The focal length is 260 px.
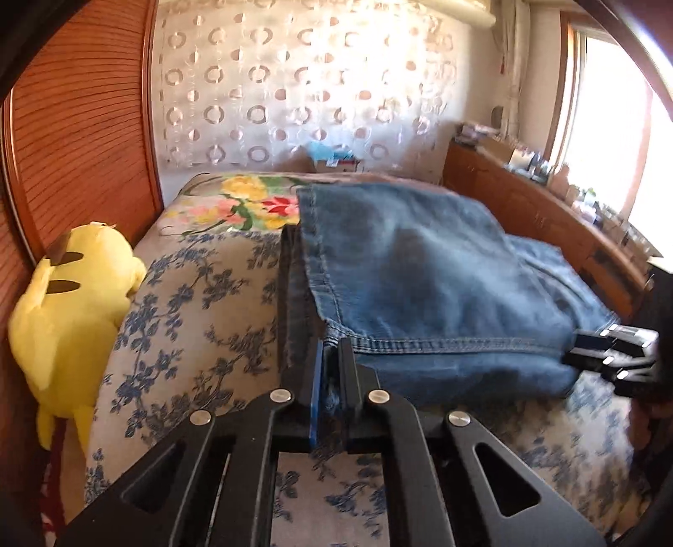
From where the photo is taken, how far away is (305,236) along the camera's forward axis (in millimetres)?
211

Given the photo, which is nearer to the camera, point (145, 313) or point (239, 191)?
point (145, 313)

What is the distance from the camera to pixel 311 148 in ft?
5.494

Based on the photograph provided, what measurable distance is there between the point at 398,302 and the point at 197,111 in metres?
1.930

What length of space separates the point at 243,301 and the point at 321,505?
171 millimetres

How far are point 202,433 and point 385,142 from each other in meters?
2.056

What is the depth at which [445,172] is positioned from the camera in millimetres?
1910

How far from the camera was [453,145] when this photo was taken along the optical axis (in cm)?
174.8

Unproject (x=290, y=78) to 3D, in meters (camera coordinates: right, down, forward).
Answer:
(-0.272, -1.370, 1.323)

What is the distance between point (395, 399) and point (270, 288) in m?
0.180

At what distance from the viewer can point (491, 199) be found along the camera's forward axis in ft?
4.815

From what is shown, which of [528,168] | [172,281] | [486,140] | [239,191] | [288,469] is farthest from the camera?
[486,140]

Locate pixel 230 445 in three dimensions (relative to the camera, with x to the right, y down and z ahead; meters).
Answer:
(-0.029, 0.046, 0.061)

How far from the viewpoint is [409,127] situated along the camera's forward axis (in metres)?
1.658

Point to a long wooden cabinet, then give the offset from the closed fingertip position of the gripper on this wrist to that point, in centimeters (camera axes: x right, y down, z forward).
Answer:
[543, 219], offset (120.8, -40.6, 95.2)

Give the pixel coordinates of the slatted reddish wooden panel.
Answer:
[80, 126]

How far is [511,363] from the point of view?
135 millimetres

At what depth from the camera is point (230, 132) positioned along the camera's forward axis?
4.908ft

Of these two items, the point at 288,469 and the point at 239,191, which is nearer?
the point at 288,469
